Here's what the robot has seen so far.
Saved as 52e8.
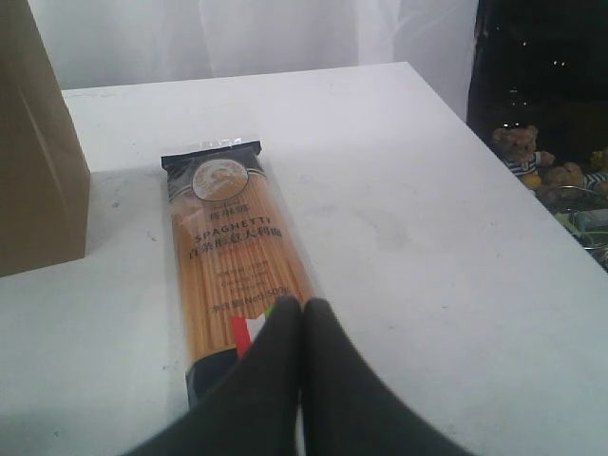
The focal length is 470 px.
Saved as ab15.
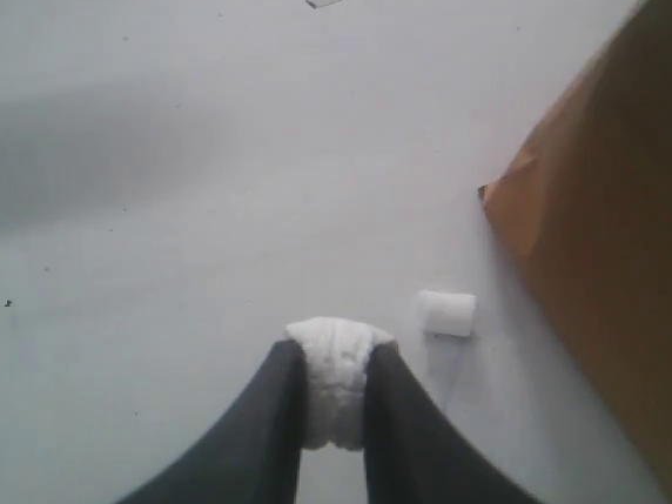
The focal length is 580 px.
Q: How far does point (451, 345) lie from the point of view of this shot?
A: About 12.3 in.
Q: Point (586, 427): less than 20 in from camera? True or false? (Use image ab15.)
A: True.
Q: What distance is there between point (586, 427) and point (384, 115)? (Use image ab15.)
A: About 8.0 in.
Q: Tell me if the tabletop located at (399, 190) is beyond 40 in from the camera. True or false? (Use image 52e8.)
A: False.
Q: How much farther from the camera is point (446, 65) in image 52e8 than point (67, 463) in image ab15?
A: 21.3 in.
